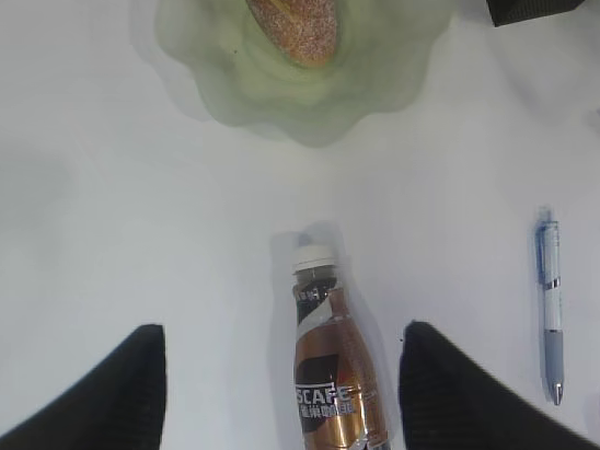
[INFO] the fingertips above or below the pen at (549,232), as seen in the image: below
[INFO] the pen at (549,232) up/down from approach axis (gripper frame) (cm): down 8.7
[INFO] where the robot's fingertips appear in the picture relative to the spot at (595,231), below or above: below
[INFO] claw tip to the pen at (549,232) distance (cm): 36.8
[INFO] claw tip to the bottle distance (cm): 25.7
